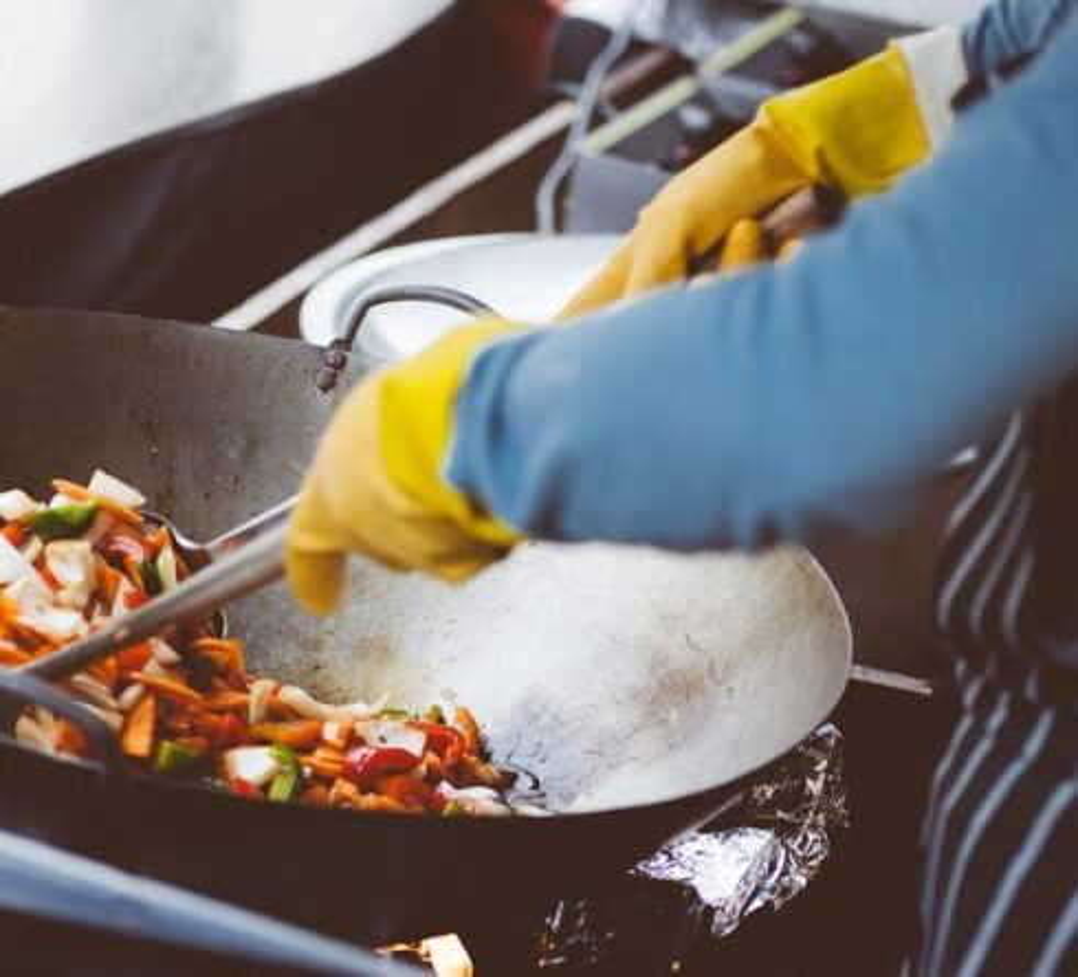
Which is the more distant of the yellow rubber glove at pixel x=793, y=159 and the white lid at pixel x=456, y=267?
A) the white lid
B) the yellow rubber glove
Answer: A)
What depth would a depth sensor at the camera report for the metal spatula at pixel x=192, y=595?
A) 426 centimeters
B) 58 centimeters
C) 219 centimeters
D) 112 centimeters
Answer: D)
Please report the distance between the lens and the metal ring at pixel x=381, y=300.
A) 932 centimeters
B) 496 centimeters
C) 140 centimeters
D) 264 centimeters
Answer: C)
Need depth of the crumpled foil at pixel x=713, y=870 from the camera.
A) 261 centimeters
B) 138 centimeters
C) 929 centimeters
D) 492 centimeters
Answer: B)
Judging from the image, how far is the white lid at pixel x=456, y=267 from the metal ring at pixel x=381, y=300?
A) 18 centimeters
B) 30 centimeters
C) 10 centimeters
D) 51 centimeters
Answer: B)
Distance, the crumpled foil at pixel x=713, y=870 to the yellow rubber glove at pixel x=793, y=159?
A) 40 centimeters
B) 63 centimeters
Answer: A)
